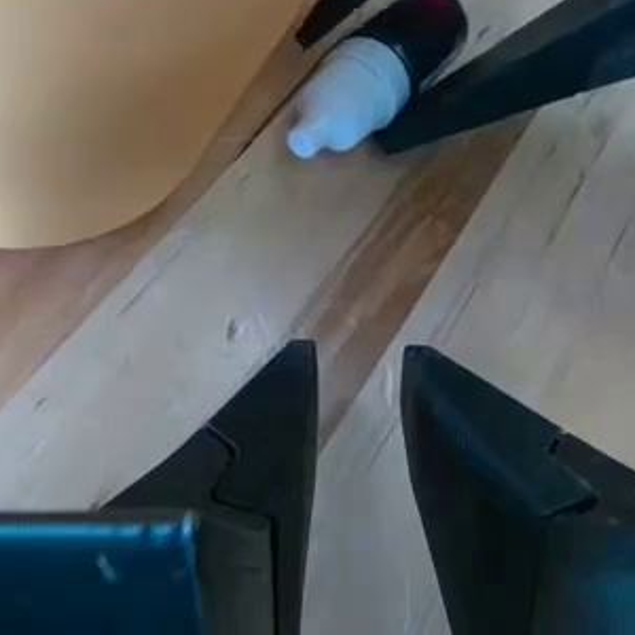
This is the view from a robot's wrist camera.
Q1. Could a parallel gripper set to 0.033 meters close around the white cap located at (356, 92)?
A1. yes

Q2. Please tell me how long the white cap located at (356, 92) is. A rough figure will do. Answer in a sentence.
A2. I'd say 0.03 meters.

